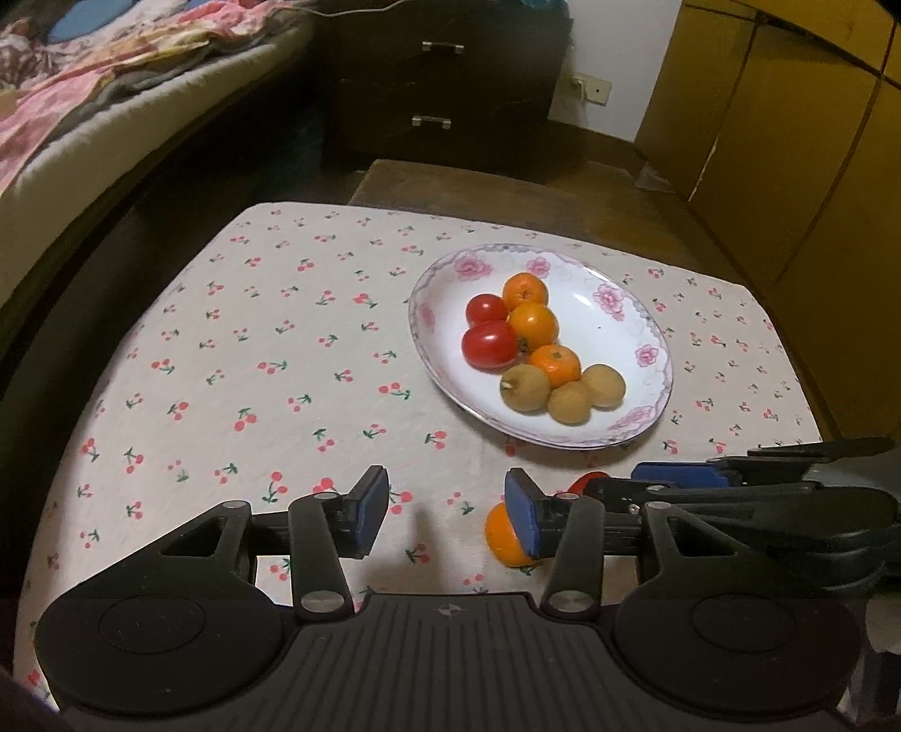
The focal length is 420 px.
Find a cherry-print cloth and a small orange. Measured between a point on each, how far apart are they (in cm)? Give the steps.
Cherry-print cloth: at (273, 374), depth ≈ 25.6 cm
Small orange: at (558, 362), depth ≈ 26.0 cm
Difference in the image plane ≈ 18.2 cm
Depth difference = 26.0 − 25.6 = 0.4 cm
Total distance = √(difference in the image plane² + depth difference²) = √(18.2² + 0.4²) = 18.2 cm
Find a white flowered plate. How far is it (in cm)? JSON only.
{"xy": [605, 324], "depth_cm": 31.9}
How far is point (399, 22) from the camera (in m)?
0.676
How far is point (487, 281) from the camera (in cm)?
32.6
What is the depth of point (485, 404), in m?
0.254
